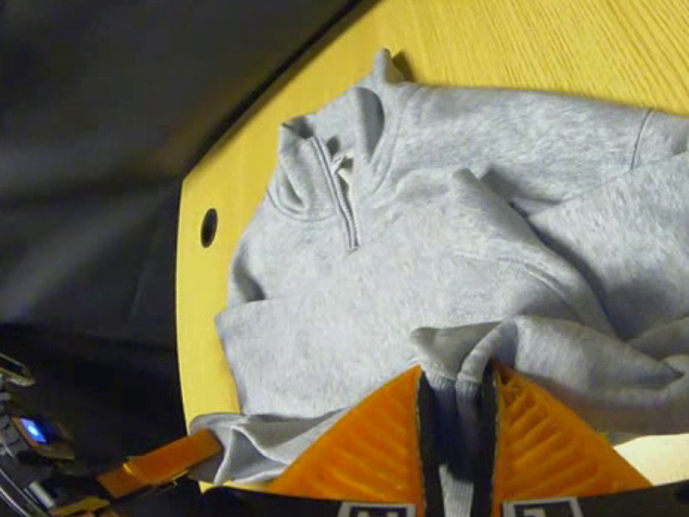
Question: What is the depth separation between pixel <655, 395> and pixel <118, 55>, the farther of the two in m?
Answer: 0.273 m

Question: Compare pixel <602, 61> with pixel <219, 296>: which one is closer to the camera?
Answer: pixel <602, 61>

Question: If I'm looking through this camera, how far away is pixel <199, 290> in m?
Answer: 0.615 m

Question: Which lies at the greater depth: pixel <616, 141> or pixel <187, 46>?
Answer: pixel <187, 46>

